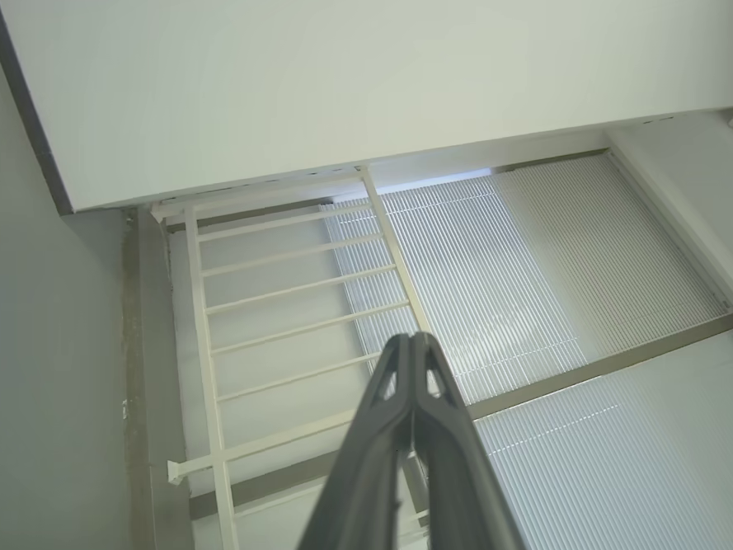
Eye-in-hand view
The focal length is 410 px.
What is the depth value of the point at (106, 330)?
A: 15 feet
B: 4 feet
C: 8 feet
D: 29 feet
B: 4 feet

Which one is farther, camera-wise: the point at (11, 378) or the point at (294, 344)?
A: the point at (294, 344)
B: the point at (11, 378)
A: the point at (294, 344)

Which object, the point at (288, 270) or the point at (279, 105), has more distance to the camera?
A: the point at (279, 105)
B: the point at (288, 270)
B: the point at (288, 270)

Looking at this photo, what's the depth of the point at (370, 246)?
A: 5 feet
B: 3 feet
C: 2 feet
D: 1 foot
A: 5 feet

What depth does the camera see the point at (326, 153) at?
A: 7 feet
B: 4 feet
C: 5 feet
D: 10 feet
B: 4 feet

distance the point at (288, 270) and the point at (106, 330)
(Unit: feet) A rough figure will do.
2 feet.

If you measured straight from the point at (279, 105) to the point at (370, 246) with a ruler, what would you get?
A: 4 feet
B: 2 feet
B: 2 feet

